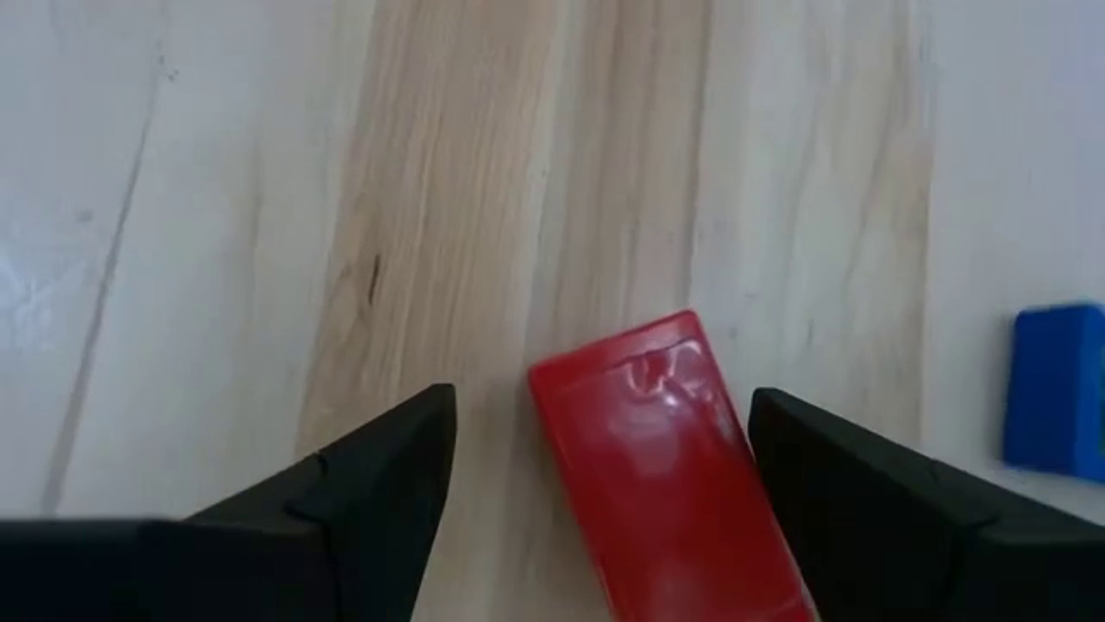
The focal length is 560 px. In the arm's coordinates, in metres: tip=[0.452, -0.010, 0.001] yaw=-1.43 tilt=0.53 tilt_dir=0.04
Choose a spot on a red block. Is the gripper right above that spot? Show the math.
Red block: pixel (665, 465)
Going straight down, the gripper lands at: (608, 409)
Error right in the picture ≈ 0.010 m
Error up in the picture ≈ -0.010 m
Picture right, in the arm's axes = (cos(yaw), sin(yaw)) = (cos(-1.43), sin(-1.43)) = (0.140, -0.990)
Picture up, in the arm's axes = (-sin(yaw), cos(yaw)) = (0.990, 0.140)
Move = error right · picture right + error up · picture up = 0.010 · (0.140, -0.990) + (-0.010) · (0.990, 0.140) = (-0.009, -0.011) m
Goal = tip + move = (0.452, -0.010) + (-0.009, -0.011) = (0.443, -0.021) m
Distance to move = √((-0.009)² + (-0.011)²) = 0.014 m
Lined up (within 0.02 m)? 0.014 < 0.02, so yes
